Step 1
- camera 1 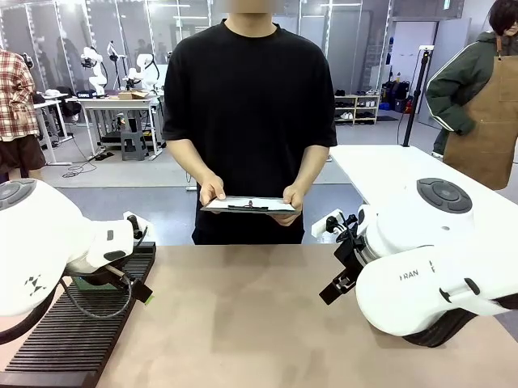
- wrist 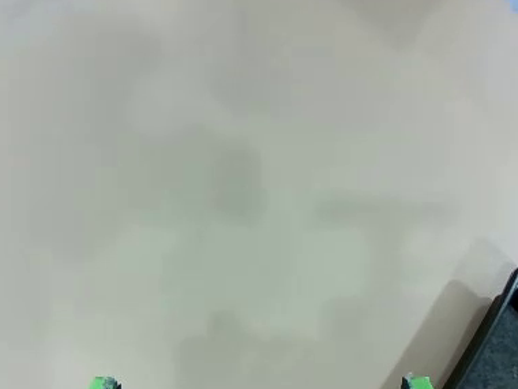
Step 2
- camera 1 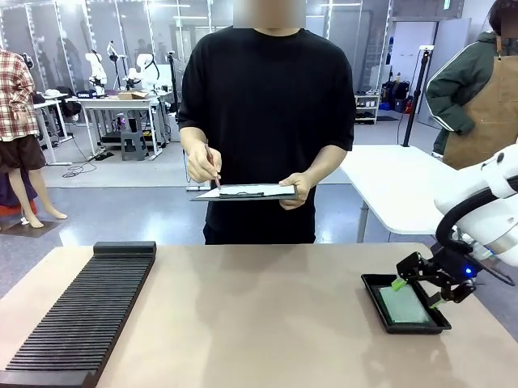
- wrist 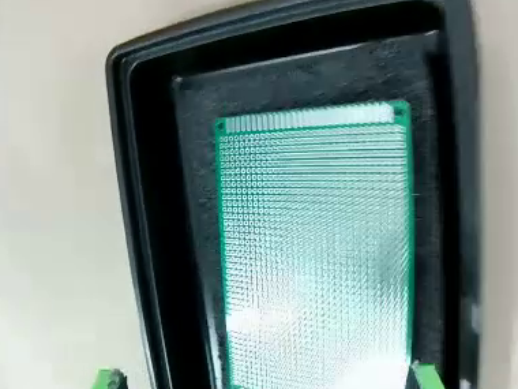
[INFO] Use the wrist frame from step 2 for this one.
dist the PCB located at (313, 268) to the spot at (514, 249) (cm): 7.9
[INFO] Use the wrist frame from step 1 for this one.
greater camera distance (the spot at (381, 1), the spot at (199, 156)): spot at (381, 1)
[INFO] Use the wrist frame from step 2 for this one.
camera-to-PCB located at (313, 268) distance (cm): 19.1
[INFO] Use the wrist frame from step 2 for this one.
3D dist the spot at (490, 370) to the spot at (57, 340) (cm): 24.5
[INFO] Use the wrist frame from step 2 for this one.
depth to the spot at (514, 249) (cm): 16.2
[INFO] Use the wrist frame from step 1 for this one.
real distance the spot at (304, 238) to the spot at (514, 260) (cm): 15.0
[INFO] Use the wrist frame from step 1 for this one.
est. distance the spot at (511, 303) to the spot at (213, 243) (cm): 19.0
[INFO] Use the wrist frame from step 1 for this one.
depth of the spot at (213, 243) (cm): 26.4
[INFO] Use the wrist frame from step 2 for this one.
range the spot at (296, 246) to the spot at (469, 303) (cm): 7.3
